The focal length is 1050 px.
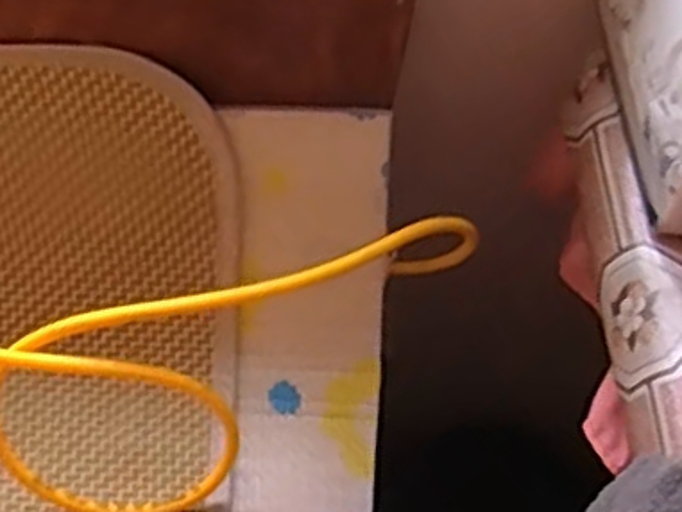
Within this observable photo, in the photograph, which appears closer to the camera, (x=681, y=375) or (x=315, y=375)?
(x=681, y=375)

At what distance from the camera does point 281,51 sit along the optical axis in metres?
0.557

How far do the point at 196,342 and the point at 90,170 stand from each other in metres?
0.116

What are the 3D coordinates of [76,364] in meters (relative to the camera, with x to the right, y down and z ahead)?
(-0.130, 0.053, 0.505)

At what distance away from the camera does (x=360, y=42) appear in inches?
21.80

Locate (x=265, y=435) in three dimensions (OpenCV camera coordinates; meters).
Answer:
(-0.044, 0.104, 0.601)

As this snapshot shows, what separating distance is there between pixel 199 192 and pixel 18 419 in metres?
0.165

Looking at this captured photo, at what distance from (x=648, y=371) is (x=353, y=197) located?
19.7 cm

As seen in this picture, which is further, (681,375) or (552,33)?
(552,33)

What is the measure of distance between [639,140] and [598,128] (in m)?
0.048

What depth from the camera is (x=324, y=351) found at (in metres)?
0.624

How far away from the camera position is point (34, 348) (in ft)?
1.663

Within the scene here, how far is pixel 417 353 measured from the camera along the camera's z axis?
3.207 feet

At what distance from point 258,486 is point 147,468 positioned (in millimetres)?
66

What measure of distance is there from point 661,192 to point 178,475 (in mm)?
299

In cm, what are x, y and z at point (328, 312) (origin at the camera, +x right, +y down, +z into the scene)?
(-0.8, 3.4, 63.2)

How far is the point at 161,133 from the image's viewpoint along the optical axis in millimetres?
589

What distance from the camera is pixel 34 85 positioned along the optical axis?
571 mm

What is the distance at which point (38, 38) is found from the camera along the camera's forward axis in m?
0.555

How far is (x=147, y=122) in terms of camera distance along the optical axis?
0.585 metres
